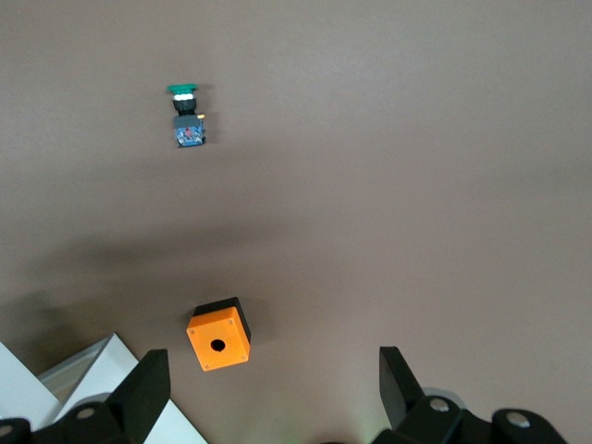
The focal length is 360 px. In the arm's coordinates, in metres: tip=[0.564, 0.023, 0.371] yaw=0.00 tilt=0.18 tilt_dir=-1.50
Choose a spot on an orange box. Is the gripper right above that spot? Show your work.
Orange box: pixel (219, 338)
Going straight down, the gripper lands at: (284, 189)
Gap right in the picture ≈ -0.100 m
Gap up in the picture ≈ -0.208 m
Picture right, in the arm's axes = (cos(yaw), sin(yaw)) = (cos(0.00), sin(0.00)) = (1.000, 0.000)
Picture up, in the arm's axes = (-sin(yaw), cos(yaw)) = (0.000, 1.000)
Move = gap right * picture right + gap up * picture up = -0.100 * (1.000, 0.000) + (-0.208) * (0.000, 1.000) = (-0.100, -0.208) m
New position = tip + move = (0.564, 0.023) + (-0.100, -0.208) = (0.464, -0.185) m
Distance to move = sqrt((-0.100)^2 + (-0.208)^2) = 0.231 m
Lined up (within 0.02 m)? 0.231 >= 0.02, so no
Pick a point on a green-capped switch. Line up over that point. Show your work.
Green-capped switch: pixel (187, 118)
Going straight down, the gripper lands at: (284, 189)
Gap right in the picture ≈ -0.125 m
Gap up in the picture ≈ 0.102 m
Picture right, in the arm's axes = (cos(yaw), sin(yaw)) = (cos(0.00), sin(0.00)) = (1.000, 0.000)
Picture up, in the arm's axes = (-sin(yaw), cos(yaw)) = (0.000, 1.000)
Move = gap right * picture right + gap up * picture up = -0.125 * (1.000, 0.000) + 0.102 * (0.000, 1.000) = (-0.125, 0.102) m
New position = tip + move = (0.564, 0.023) + (-0.125, 0.102) = (0.439, 0.125) m
Distance to move = sqrt((-0.125)^2 + 0.102^2) = 0.161 m
Already lined up (within 0.02 m)? 0.161 >= 0.02, so no
